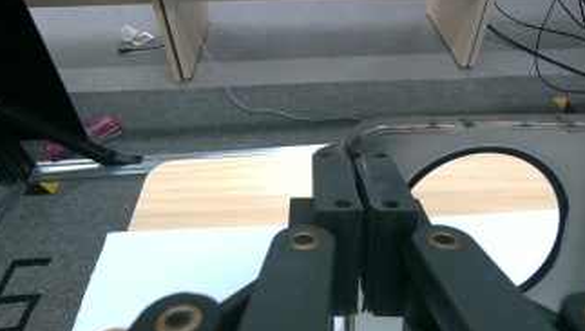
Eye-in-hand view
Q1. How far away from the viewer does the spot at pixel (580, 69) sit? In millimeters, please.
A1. 1555 millimeters

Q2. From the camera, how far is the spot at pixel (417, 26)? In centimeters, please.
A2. 190.2 centimeters

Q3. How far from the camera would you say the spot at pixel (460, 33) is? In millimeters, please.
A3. 1592 millimeters

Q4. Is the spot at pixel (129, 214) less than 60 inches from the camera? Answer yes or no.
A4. yes

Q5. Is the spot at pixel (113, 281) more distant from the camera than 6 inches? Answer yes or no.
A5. yes

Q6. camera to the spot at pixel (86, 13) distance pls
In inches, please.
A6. 85.5 inches

